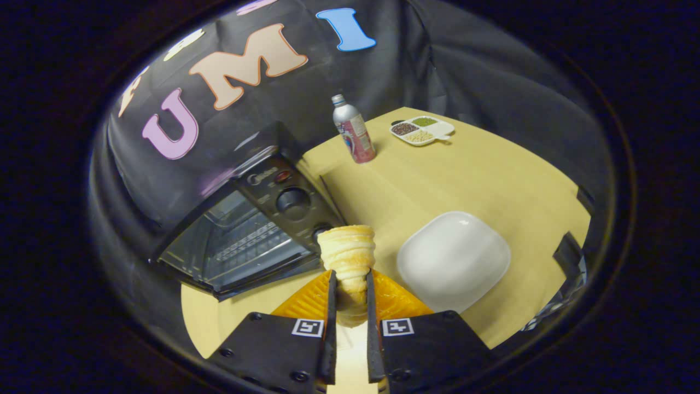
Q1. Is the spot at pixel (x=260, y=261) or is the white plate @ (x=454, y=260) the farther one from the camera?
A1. spot at pixel (x=260, y=261)

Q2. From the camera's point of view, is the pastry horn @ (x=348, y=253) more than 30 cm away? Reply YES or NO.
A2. NO

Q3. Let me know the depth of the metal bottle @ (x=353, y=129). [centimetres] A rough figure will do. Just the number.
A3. 37

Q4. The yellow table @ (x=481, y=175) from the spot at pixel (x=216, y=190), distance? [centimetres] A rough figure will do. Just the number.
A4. 41

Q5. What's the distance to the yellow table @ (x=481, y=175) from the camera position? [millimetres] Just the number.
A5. 281

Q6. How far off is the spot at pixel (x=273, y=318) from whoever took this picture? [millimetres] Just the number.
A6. 61

